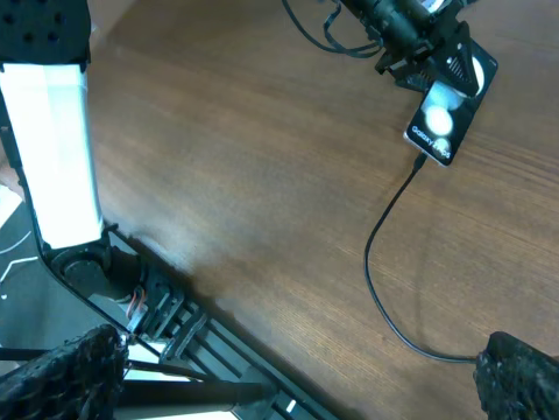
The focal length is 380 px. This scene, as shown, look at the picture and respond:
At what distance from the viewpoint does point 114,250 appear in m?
0.50

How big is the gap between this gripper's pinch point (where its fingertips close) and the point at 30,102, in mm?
300

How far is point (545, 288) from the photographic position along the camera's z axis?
35.4 cm

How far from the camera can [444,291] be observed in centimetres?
39.2

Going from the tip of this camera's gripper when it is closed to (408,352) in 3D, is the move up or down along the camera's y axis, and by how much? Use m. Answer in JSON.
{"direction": "down", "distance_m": 0.114}

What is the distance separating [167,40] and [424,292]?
2.364ft

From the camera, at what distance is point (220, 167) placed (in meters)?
0.60

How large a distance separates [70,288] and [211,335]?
0.16m

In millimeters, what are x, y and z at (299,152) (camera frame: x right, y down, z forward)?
(31, -83, 545)

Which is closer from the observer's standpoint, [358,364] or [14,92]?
[14,92]

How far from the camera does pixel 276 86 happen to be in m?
0.62

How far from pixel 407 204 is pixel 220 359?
0.29 meters

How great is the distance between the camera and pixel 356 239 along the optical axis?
45.6 centimetres

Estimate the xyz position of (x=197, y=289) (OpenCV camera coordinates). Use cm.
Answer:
(-11.0, 10.8, 52.0)

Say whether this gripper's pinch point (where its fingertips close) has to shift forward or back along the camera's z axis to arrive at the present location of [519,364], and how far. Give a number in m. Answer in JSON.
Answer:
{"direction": "back", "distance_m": 0.019}

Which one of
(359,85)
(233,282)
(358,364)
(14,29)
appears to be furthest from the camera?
(359,85)

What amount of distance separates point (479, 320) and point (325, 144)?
0.30 m

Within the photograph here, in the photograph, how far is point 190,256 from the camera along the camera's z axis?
1.800 ft

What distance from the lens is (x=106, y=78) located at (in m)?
0.84

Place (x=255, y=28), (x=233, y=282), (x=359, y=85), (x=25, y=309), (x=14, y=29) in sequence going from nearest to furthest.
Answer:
(x=14, y=29) < (x=233, y=282) < (x=359, y=85) < (x=25, y=309) < (x=255, y=28)

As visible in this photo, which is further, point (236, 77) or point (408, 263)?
point (236, 77)

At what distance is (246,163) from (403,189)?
240 mm

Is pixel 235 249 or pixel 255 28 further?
pixel 255 28

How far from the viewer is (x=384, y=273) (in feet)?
1.40

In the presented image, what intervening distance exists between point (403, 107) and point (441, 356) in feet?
1.04

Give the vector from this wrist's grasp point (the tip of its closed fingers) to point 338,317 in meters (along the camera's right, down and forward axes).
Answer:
(0.061, 0.088, 0.332)

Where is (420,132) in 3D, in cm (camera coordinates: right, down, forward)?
(16.7, -9.1, 43.4)
